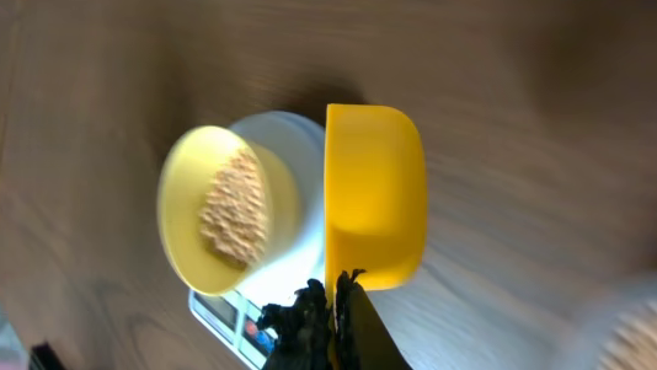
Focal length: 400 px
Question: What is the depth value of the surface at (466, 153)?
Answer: around 25.8 centimeters

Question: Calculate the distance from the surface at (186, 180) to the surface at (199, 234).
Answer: around 4.5 centimeters

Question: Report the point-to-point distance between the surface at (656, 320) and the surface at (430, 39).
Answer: around 20.0 centimeters

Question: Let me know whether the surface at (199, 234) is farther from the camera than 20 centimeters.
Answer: yes

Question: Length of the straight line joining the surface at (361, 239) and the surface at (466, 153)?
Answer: around 17.1 centimeters

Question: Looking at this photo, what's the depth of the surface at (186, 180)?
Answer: around 31.7 centimeters

